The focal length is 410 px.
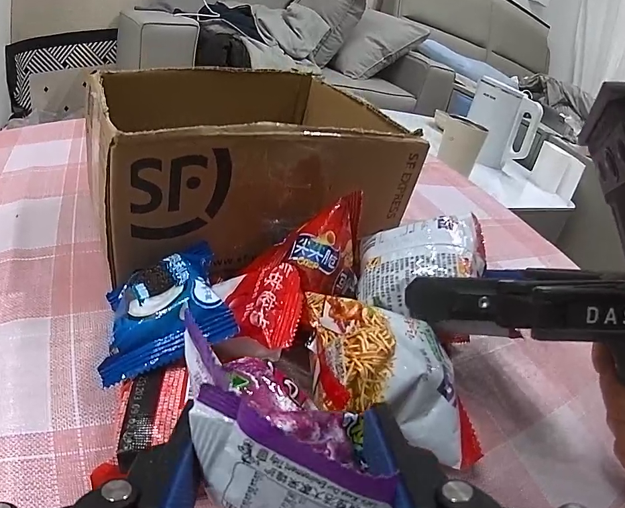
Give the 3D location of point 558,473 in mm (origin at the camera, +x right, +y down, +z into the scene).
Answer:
(192, 158, 240)

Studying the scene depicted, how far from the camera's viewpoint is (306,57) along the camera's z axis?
2.078 m

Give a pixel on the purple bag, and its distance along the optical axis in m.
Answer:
[292, 460], 0.087 m

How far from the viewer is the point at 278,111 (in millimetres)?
475

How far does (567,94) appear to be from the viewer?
8.022 feet

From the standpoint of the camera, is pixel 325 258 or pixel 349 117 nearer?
pixel 325 258

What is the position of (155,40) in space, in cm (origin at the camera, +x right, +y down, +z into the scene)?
(-69.9, -101.0, 163.2)

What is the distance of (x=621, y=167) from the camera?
16.5 cm

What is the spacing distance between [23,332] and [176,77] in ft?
0.955

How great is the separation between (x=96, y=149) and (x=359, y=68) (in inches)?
84.80

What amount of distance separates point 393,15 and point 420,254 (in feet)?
8.708

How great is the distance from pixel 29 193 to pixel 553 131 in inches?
73.24

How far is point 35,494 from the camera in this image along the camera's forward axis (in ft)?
0.517

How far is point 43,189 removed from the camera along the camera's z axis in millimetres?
405

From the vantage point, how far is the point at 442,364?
22.9 centimetres

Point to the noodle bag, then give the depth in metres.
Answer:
(366,368), 0.208 metres

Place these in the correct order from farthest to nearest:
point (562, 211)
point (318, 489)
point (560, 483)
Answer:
point (562, 211) → point (560, 483) → point (318, 489)

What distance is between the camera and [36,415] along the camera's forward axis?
19.7 centimetres

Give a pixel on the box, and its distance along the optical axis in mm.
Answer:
(246, 186), 285 mm

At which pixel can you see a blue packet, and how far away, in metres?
[159, 313], 0.218 metres
